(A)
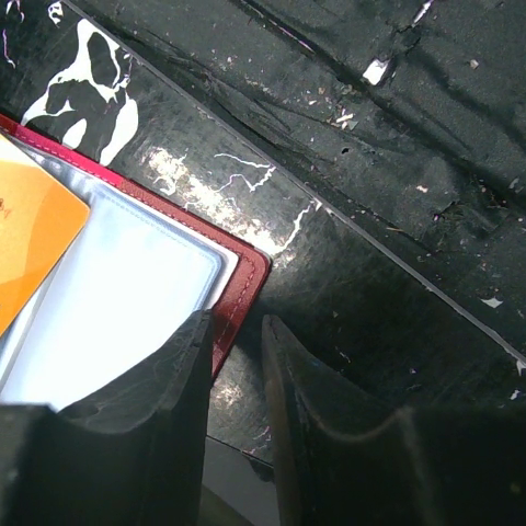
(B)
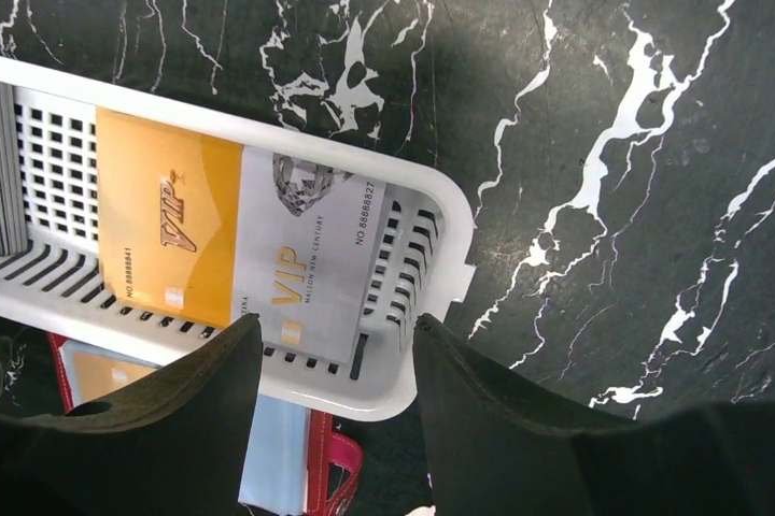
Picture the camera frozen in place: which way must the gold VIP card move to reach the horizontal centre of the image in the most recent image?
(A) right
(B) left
(A) right
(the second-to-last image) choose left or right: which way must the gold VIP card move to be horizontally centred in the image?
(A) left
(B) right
(B) right
